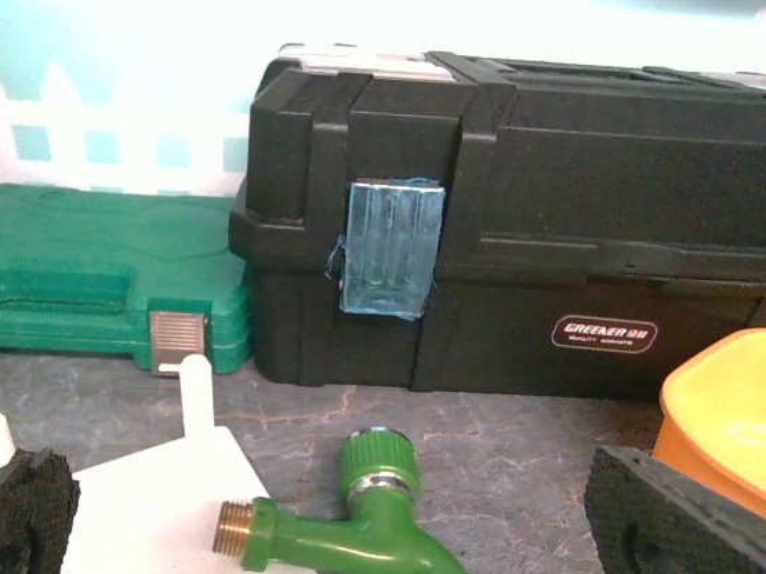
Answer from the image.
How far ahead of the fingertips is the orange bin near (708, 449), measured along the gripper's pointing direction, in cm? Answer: about 10.3 cm
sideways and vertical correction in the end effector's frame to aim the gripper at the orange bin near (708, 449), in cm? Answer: right: 15.2 cm, down: 7.3 cm
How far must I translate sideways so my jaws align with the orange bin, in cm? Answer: right: 15.2 cm
